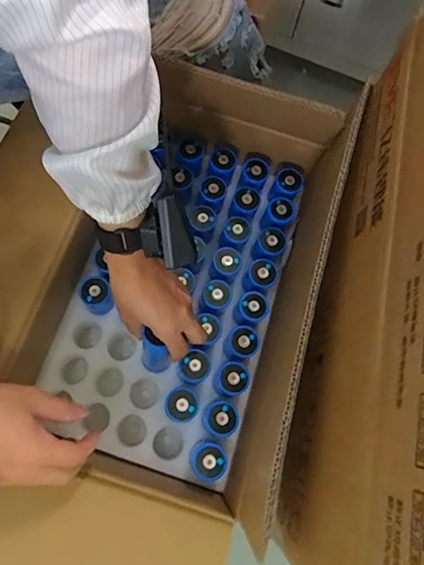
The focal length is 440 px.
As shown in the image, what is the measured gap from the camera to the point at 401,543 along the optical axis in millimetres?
222

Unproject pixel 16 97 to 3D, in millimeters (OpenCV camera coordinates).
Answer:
(-233, -221, 502)

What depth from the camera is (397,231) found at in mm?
328

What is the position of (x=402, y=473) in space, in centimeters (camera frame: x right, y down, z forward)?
(9.6, 9.6, 23.4)

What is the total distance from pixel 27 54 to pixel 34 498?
15.71 inches

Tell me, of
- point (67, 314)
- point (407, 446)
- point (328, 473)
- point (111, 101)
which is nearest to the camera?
point (407, 446)

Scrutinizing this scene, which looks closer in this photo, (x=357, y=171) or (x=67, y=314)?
(x=357, y=171)

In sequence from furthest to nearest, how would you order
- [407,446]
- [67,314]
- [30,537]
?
[67,314] > [30,537] > [407,446]

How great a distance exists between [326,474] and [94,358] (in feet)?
1.185

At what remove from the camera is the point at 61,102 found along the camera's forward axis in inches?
12.50

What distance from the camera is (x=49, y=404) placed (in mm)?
411

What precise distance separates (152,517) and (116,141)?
1.180 ft

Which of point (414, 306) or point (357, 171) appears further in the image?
point (357, 171)

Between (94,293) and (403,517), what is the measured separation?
17.31 inches

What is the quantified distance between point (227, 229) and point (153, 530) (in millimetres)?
363

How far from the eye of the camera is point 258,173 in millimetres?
645

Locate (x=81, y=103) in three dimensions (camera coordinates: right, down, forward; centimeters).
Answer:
(-9.7, -13.3, 31.5)

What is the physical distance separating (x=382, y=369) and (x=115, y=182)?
0.798 feet

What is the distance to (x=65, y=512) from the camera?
43.9 cm

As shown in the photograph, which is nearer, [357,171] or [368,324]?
[368,324]

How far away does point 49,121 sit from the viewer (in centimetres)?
33.9

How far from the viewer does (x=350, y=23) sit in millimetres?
900

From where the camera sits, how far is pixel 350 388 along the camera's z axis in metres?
0.352
